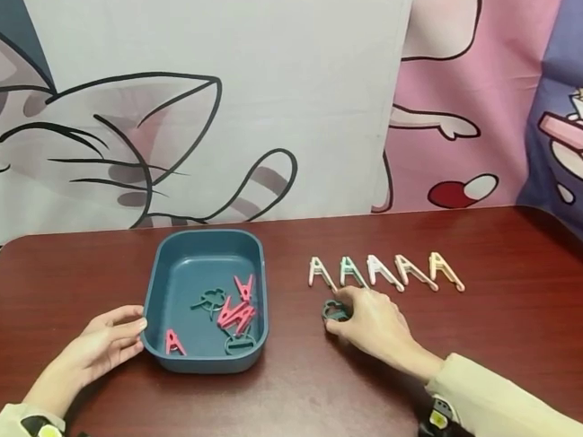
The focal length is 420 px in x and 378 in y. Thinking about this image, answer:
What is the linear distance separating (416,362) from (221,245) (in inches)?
12.49

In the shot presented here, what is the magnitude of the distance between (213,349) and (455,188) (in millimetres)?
527

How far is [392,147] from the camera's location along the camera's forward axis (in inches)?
29.03

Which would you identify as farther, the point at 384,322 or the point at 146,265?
the point at 146,265

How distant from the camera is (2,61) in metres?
0.500

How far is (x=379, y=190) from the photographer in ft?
2.591

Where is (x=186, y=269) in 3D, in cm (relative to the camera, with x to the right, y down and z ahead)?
(-16.9, 9.3, 67.0)

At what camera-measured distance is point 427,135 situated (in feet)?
2.408

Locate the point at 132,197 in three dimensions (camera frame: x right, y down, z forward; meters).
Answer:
(-0.284, -0.040, 0.713)

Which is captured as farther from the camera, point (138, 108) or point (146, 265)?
point (146, 265)

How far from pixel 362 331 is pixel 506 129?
0.437 meters

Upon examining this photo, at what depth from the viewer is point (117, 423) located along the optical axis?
49.5 cm

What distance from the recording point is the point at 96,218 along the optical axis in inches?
28.94

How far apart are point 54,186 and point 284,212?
0.420 m

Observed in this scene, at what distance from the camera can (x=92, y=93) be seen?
0.572 metres

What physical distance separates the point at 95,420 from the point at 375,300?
1.244ft

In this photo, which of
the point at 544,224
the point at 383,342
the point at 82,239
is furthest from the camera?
the point at 544,224

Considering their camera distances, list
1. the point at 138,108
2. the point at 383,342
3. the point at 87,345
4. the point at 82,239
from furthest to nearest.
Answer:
1. the point at 82,239
2. the point at 138,108
3. the point at 383,342
4. the point at 87,345

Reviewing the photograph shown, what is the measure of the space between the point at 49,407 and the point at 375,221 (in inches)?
24.04

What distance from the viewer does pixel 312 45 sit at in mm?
579

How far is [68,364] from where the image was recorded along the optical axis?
1.485ft

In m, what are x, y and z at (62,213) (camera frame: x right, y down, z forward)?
(-0.421, -0.006, 0.711)

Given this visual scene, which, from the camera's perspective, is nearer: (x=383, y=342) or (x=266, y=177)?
(x=383, y=342)
